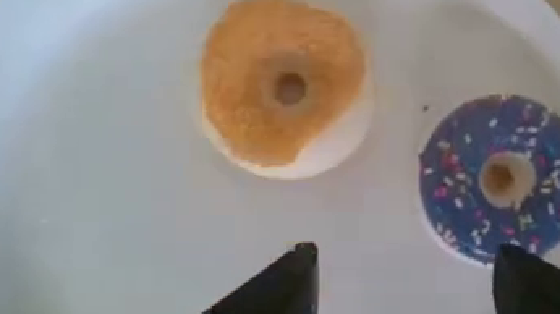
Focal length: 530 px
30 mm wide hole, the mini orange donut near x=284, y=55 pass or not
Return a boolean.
false
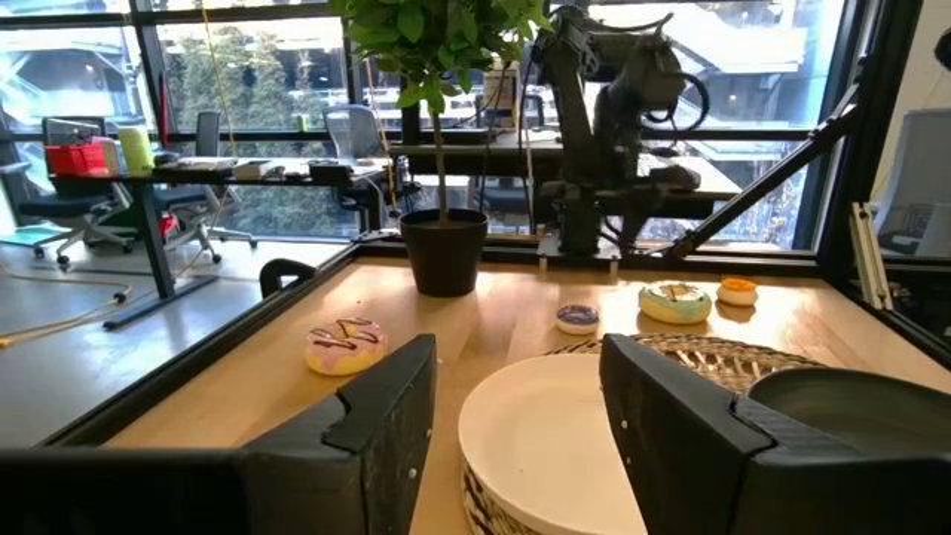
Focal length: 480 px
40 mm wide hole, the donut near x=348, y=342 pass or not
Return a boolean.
false
